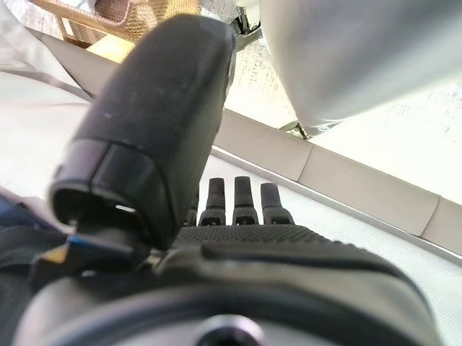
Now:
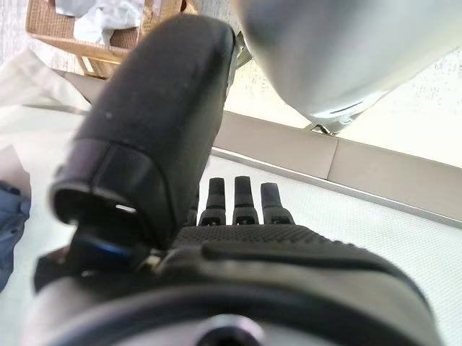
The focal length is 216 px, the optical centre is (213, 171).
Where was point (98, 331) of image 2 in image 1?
on the gripper
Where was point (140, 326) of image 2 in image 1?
on the gripper
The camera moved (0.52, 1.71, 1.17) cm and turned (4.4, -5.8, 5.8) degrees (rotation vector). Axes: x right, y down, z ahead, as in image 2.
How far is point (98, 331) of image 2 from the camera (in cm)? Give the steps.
Match in image 1: it moves with the camera, so can't triangulate
Depth ≈ 4.5 cm
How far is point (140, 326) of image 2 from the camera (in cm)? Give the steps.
Match in image 1: it moves with the camera, so can't triangulate
Depth ≈ 4.6 cm
